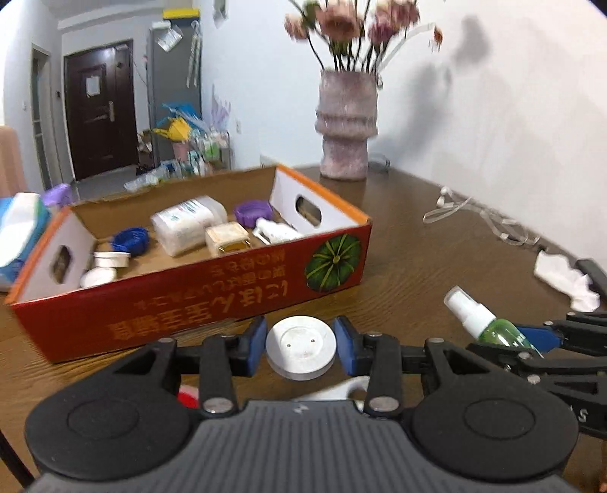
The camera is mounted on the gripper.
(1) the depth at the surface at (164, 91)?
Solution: 223.3 cm.
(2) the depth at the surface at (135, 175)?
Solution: 330.2 cm.
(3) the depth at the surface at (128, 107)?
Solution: 330.5 cm.
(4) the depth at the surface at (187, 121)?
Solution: 218.4 cm.
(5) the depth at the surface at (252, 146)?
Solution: 159.2 cm.
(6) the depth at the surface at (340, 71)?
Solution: 47.1 cm.
